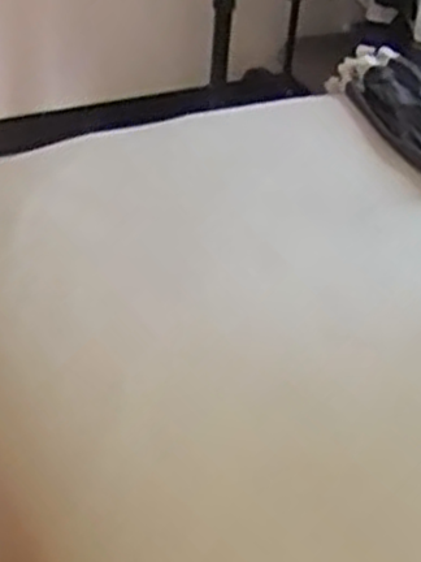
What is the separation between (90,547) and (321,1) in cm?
158.6

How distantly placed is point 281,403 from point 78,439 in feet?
0.676

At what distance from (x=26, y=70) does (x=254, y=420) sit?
50.69 inches

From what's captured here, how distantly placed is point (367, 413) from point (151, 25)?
119.0cm

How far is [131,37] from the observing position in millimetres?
1880

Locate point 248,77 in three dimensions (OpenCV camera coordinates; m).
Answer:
(0.089, -0.464, 2.038)

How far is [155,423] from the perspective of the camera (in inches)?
35.66

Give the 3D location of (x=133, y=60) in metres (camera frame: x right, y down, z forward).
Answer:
(-0.161, -0.465, 1.906)

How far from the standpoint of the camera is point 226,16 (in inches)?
69.86

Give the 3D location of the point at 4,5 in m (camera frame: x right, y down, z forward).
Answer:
(-0.431, -0.579, 1.923)

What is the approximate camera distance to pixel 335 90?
4.780ft

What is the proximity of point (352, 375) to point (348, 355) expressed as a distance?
4.1 cm

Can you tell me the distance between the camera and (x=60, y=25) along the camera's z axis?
6.281 ft

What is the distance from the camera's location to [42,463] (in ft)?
2.815

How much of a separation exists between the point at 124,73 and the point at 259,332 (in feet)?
3.404

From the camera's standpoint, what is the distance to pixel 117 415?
3.041 ft

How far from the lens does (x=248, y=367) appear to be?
99.0 cm

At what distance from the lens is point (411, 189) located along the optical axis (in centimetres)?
125.0
